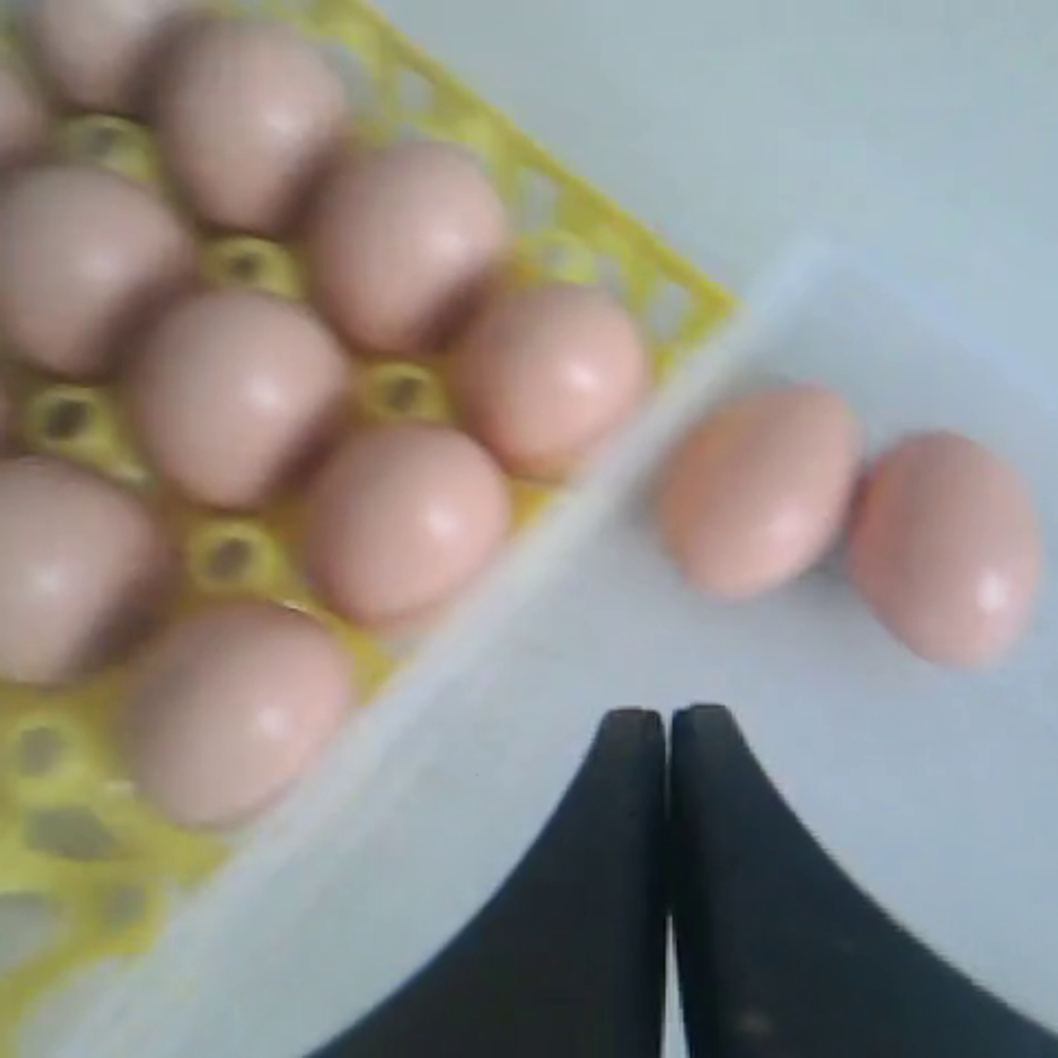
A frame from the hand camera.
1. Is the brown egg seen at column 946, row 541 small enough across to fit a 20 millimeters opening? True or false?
false
